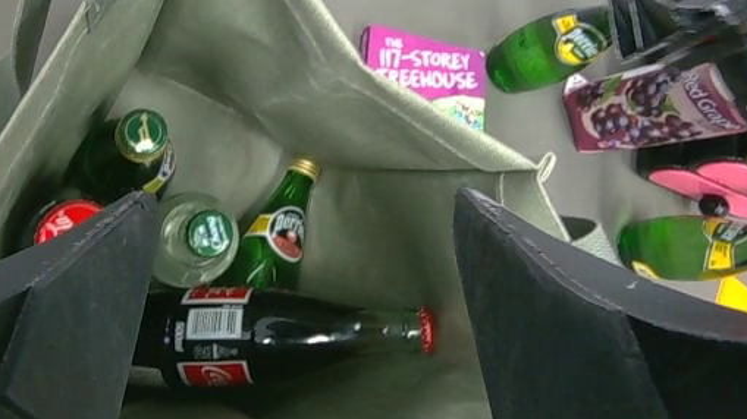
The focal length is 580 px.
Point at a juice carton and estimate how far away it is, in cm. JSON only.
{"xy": [652, 107], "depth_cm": 55.9}
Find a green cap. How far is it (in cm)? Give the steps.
Position in the image: (197, 235)
Edges: (209, 210), (209, 258)
Size in the image = 258 − 210 = 48 px
True size ≈ 2.7 cm
Distance = focal length × true size ÷ size in the image = 580 × 2.7 ÷ 48 = 32.6 cm
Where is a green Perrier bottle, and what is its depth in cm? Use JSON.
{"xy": [275, 235], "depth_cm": 45.2}
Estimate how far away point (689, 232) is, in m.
0.574
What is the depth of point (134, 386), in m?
0.367
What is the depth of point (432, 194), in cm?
33.9
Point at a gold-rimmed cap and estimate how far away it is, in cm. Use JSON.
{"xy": [134, 151], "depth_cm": 30.6}
